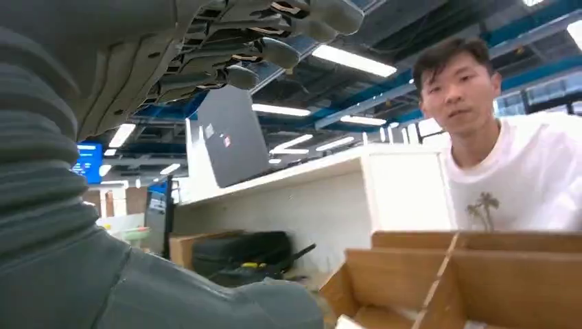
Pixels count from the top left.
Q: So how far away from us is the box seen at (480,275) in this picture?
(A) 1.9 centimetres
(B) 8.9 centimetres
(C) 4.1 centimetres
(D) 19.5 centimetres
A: (D)
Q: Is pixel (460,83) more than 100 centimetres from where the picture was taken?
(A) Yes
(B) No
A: (B)
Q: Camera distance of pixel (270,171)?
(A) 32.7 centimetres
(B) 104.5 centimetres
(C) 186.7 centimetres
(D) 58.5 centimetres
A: (D)
